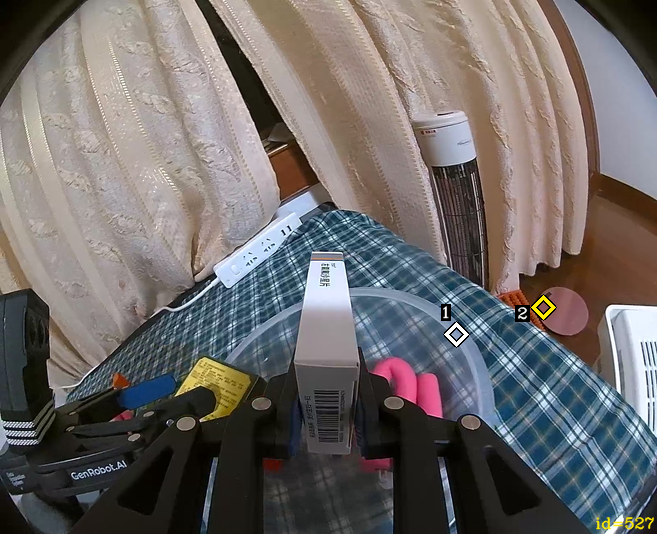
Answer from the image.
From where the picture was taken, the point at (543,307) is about 31.7 inches away.
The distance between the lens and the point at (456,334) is 5.9 inches.
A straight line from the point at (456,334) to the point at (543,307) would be 42.0 inches long.
